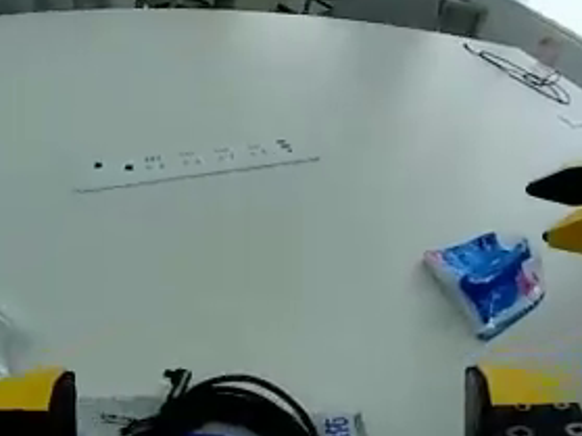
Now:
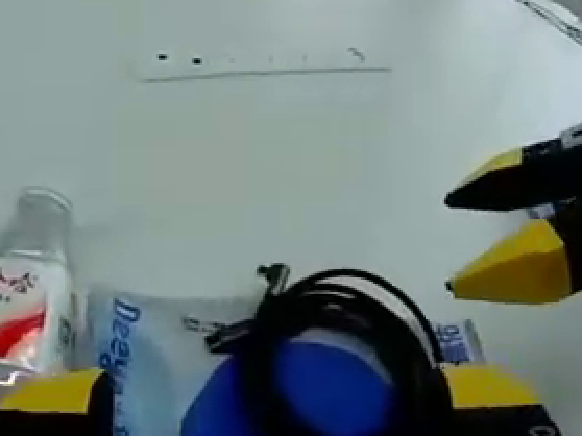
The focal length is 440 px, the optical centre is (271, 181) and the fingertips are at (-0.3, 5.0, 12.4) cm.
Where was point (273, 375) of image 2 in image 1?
out of view
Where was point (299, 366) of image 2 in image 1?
out of view
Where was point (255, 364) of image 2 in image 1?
out of view
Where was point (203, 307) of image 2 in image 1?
[119, 405]
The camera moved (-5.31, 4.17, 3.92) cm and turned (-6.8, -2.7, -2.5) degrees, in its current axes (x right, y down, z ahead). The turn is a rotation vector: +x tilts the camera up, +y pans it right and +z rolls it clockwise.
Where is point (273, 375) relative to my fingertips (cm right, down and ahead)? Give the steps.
Same point in image 1: out of view, so can't triangulate
Depth by eye ≈ 19.2 cm
Right of the camera ≈ 0.1 cm
Down from the camera ≈ 9.1 cm
From the fingertips = (right, down, depth) - fingertips = (0.1, 9.1, 19.2) - (-0.3, 5.0, 12.4) = (0.4, 4.1, 6.8) cm
Would the fingertips close on that exact spot? no
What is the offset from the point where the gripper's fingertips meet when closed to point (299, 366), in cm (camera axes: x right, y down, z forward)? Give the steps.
Same point in image 1: out of view, so can't triangulate
Depth by eye ≈ 20.5 cm
Right of the camera ≈ 1.4 cm
Down from the camera ≈ 9.2 cm
From the fingertips = (right, down, depth) - fingertips = (1.4, 9.2, 20.5) - (-0.3, 5.0, 12.4) = (1.7, 4.2, 8.1) cm
Would the fingertips close on that exact spot? no
